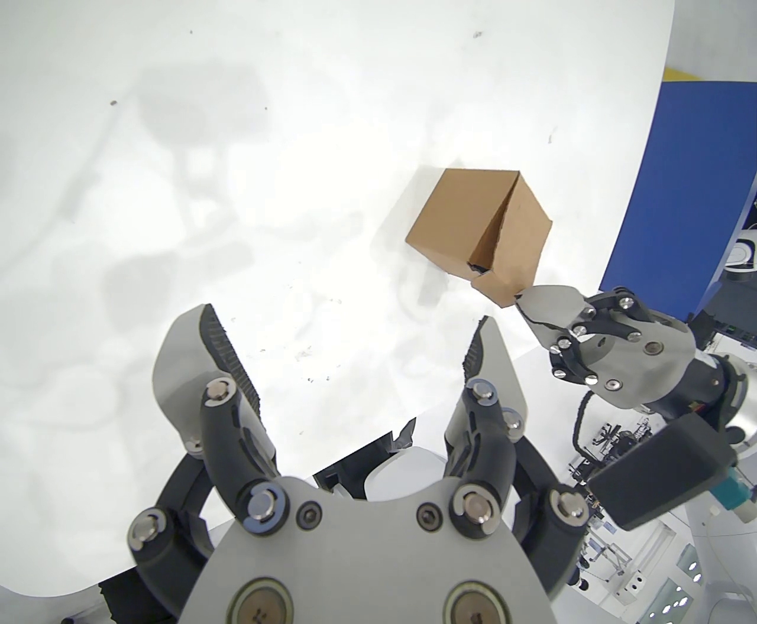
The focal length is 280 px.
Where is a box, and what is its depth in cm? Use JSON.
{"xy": [482, 226], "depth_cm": 22.5}
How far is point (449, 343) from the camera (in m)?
0.398
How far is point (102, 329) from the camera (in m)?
0.187
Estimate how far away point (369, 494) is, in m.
0.482
